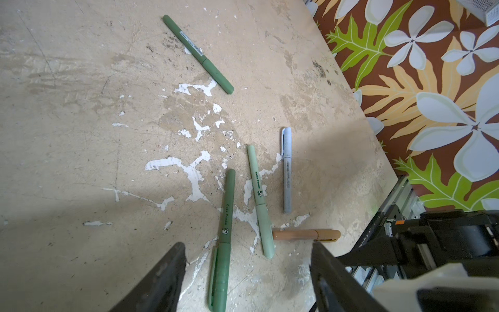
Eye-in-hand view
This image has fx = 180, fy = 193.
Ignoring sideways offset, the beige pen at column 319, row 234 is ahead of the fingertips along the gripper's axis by 12.0cm.
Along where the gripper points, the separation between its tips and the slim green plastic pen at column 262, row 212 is 10.6cm.
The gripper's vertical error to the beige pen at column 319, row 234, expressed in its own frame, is 12.9cm down.
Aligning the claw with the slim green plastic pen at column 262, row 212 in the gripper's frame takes 2.0cm to the right and 7.4cm down.
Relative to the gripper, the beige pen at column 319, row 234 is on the right.
